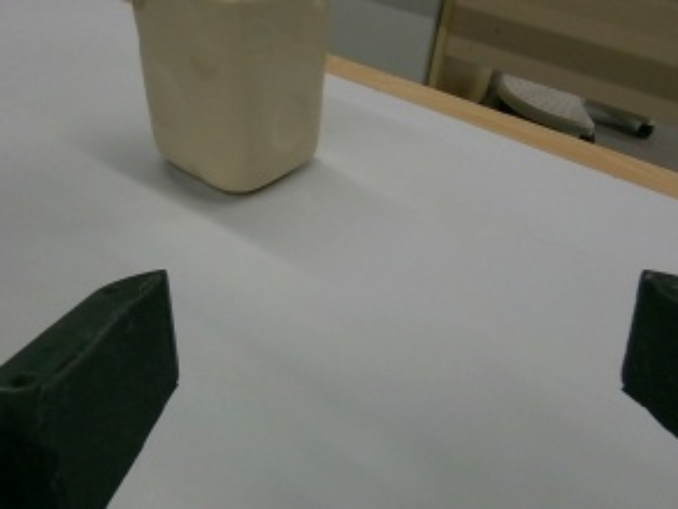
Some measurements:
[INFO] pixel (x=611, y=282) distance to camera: 26.2 centimetres
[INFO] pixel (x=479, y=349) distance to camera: 21.9 centimetres
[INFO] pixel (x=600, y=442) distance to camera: 18.8 centimetres
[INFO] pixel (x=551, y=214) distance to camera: 30.7 centimetres
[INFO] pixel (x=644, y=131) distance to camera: 192.1 centimetres
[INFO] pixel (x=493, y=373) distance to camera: 20.9 centimetres
